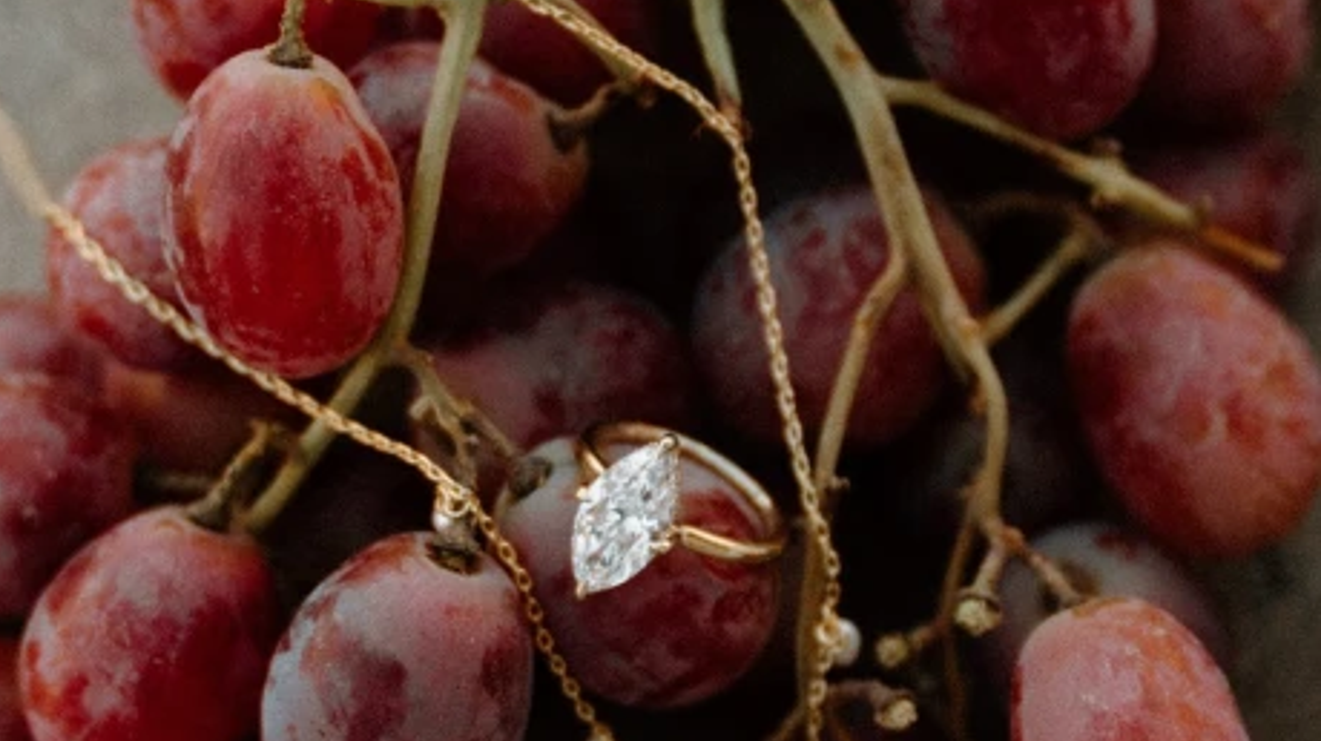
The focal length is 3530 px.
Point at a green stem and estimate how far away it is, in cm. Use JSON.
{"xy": [449, 64], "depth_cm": 27.0}
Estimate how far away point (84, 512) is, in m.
0.288
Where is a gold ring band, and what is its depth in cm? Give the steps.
Location: (699, 458)
Endpoints: (587, 429), (785, 547)
Apparent span = sqrt((785 - 587)^2 + (547 - 429)^2) = 230 px
Real span: about 1.8 cm
Depth = focal length * real span / apparent span = 3530 * 1.8 / 230 = 27.6 cm
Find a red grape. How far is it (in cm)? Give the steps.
Location: (282, 213)
Endpoints: (259, 53), (308, 377)
Apparent span = sqrt((308 - 259)^2 + (377 - 53)^2) = 328 px
Real span: about 2.4 cm
Depth = focal length * real span / apparent span = 3530 * 2.4 / 328 = 25.8 cm
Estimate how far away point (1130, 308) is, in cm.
29.0
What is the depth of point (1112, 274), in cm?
29.3
